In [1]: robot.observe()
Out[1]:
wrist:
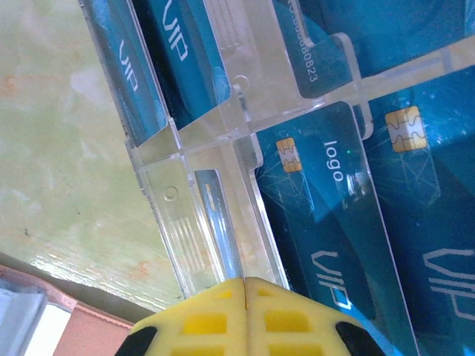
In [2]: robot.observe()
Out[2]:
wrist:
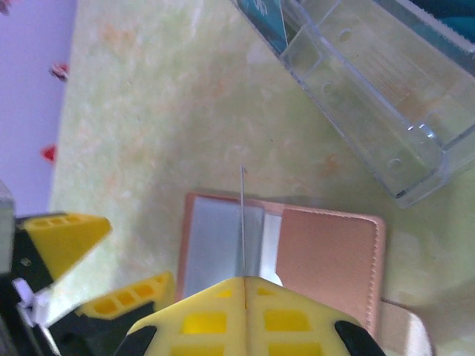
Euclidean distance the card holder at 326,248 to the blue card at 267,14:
5.7 inches
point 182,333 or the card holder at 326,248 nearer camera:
point 182,333
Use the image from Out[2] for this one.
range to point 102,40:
17.2 inches
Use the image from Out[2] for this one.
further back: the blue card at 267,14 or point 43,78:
point 43,78
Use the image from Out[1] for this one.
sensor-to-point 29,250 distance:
6.3 inches
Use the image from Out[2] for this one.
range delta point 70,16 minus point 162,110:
12.3 inches
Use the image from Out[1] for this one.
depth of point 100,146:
6.2 inches
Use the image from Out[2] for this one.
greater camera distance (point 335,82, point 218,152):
point 218,152
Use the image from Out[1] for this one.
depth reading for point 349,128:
3.1 inches
